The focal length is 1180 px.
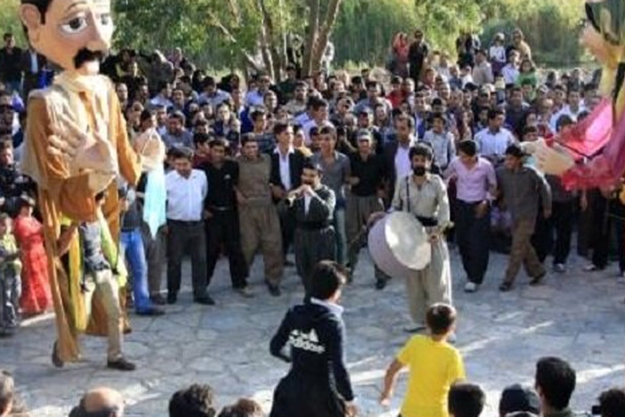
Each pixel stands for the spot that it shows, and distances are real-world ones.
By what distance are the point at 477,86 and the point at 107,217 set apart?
340 inches

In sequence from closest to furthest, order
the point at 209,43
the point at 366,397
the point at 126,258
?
the point at 366,397 → the point at 126,258 → the point at 209,43

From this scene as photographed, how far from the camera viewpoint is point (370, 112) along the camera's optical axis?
12722mm

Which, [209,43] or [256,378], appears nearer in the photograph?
[256,378]

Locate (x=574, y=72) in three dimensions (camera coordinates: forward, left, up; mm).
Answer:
(15928, -3548, 1848)

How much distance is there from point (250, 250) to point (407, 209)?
74.5 inches

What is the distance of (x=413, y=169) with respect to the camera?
9.80m

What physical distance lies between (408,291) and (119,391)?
8.61ft

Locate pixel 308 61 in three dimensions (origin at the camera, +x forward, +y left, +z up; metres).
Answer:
(17.29, 0.06, 2.15)

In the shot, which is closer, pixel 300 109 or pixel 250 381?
pixel 250 381

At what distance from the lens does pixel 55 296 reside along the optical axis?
27.3 feet

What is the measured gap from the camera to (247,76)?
18049 mm

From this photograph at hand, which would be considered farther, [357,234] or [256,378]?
[357,234]

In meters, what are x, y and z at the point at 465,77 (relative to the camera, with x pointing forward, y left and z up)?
(17.35, -2.25, 1.93)

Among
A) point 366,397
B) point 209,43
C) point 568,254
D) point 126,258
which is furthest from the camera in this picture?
point 209,43

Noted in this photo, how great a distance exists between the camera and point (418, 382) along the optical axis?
6553 millimetres

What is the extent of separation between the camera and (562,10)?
26.6 metres

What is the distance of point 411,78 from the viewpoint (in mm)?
17764

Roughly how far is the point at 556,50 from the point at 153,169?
19.2m

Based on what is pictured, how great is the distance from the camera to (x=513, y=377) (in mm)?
9001

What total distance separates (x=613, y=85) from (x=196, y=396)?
3.63 m

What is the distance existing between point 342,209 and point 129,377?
120 inches

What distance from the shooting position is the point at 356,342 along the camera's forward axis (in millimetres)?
9775
